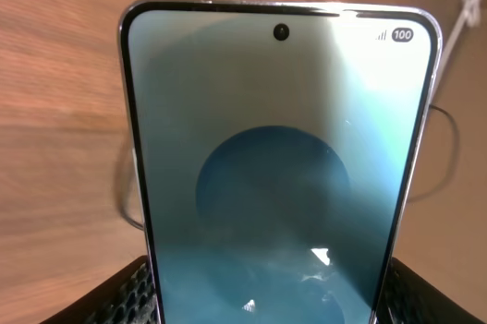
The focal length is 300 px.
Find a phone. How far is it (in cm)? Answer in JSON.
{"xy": [277, 88], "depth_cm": 6.8}
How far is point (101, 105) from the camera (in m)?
0.206
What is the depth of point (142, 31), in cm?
6.4
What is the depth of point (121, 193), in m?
0.243
